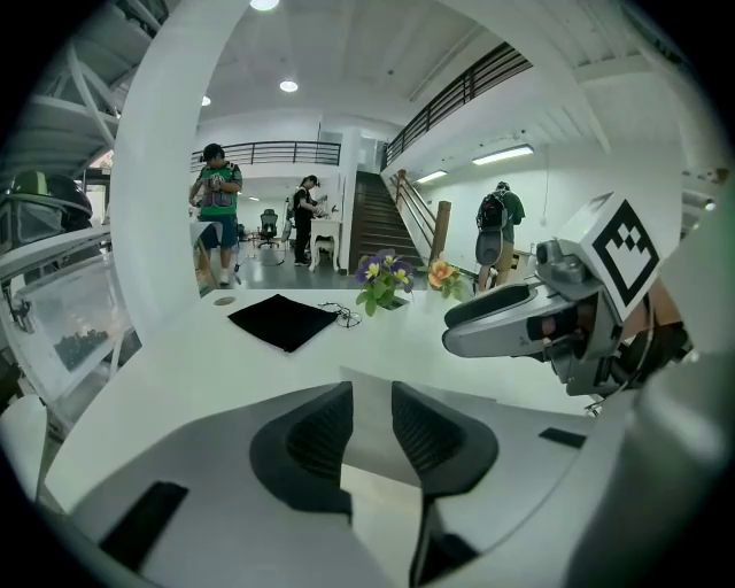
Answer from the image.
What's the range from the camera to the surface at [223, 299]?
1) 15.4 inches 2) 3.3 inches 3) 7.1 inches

1)

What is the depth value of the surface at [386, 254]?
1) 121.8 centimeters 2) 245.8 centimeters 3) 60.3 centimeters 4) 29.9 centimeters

4)

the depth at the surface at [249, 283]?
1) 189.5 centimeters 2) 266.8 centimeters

1)

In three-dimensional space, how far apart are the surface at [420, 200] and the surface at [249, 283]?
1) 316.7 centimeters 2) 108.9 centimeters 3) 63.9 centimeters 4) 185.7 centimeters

1)

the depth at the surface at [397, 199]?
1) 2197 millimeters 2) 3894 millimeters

2)

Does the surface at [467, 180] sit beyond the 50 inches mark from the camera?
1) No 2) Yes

2)

